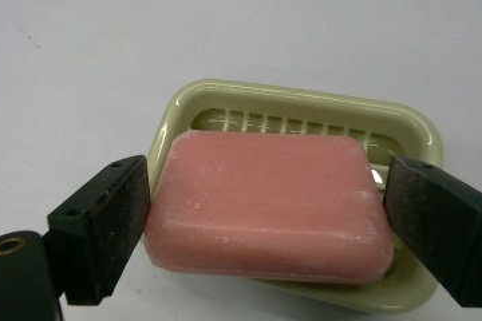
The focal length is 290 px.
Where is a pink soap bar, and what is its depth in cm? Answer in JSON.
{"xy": [269, 203], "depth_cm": 8.0}
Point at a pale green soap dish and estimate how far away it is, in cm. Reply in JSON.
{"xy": [293, 94], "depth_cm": 13.4}
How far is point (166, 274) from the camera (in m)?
0.142
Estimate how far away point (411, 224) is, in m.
0.082
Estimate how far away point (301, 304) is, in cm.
13.0
